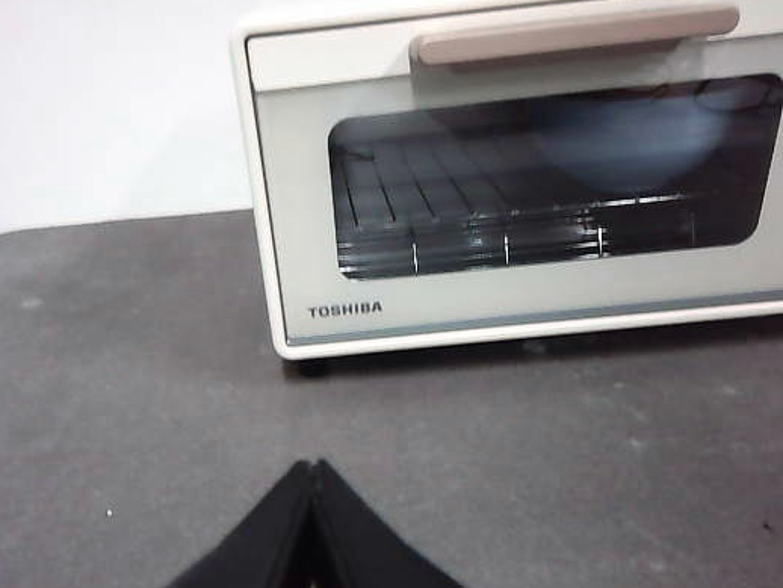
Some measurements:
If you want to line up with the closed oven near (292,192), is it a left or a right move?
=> Left!
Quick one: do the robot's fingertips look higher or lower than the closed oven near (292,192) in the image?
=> The robot's fingertips are lower in the image.
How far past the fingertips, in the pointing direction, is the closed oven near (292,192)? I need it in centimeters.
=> Something like 25.0 cm.
